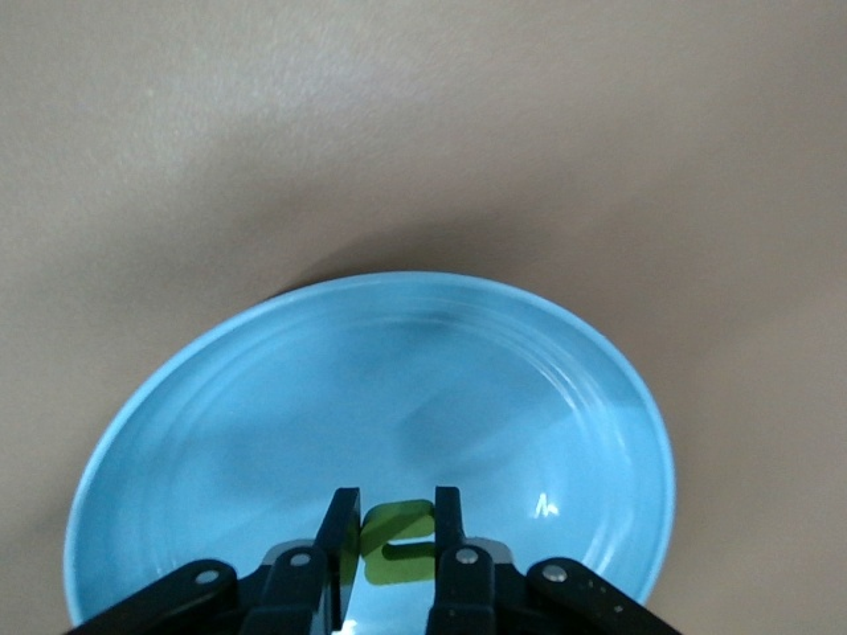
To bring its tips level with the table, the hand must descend 2.5 cm.
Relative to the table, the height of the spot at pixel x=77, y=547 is 2.8 cm.
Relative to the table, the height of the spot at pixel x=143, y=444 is 1.6 cm.
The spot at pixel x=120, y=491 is 1.7 cm above the table.
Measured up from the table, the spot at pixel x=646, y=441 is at 2.0 cm.
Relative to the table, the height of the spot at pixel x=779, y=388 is 0.0 cm.
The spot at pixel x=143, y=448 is 1.6 cm above the table.
